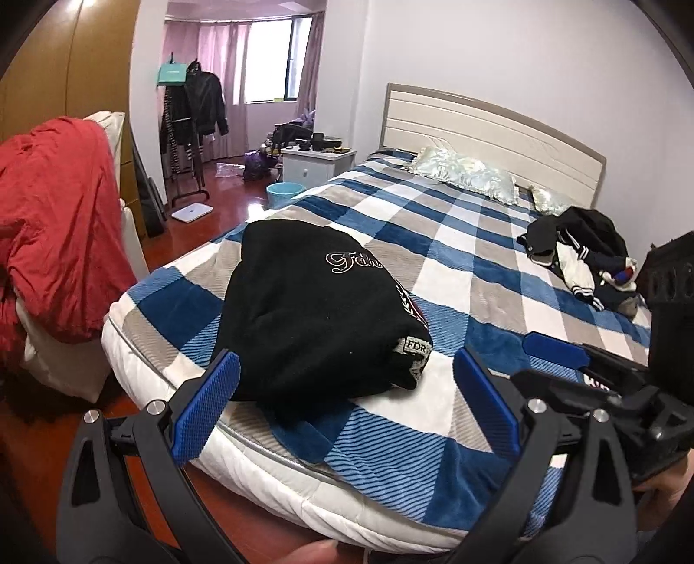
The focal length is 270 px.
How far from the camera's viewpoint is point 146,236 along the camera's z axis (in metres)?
1.442

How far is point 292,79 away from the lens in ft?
9.753

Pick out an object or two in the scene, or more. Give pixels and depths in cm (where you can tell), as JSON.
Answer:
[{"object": "coat rack", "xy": [191, 131], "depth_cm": 176.1}, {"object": "red garment", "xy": [56, 226]}, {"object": "nightstand", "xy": [316, 163], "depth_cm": 176.4}, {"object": "blue basin", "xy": [284, 193]}, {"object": "black garment", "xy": [312, 304], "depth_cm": 34.4}, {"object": "bed", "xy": [455, 260], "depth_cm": 71.1}]

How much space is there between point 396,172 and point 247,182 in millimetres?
1775

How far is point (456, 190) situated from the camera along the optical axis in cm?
138.4

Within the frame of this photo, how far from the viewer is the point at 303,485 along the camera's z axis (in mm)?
262

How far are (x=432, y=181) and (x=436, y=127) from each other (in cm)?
56.4

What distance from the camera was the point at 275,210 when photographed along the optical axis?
816 millimetres

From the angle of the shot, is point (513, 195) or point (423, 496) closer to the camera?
point (423, 496)

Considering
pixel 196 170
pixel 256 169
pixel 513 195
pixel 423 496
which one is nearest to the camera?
pixel 423 496

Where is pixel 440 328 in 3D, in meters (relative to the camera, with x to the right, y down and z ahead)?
(0.180, 0.092, 0.492)

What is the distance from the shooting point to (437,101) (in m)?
1.487

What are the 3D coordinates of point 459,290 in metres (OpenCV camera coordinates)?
(0.265, 0.024, 0.595)

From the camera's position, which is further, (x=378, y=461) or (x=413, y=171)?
(x=413, y=171)

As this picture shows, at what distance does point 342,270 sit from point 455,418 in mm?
277

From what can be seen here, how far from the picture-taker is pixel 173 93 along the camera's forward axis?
141.7cm

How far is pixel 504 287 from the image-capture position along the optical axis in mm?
632

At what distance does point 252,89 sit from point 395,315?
4.295 m
